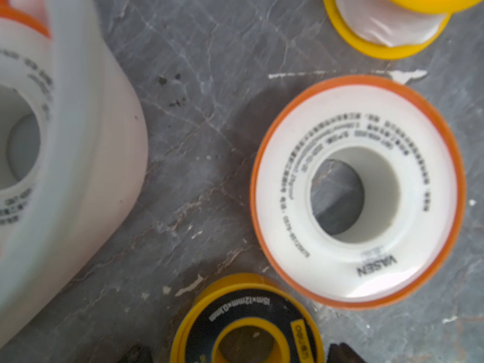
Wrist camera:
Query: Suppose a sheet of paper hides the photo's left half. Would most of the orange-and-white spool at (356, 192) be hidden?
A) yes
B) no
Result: B
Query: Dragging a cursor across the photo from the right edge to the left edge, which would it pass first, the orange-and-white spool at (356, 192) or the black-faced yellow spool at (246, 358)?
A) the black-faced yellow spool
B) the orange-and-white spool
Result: B
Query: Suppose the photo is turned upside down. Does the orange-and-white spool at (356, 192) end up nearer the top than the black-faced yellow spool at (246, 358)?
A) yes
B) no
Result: B
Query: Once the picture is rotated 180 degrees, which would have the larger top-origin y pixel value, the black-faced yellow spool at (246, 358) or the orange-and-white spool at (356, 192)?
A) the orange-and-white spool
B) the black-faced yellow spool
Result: A
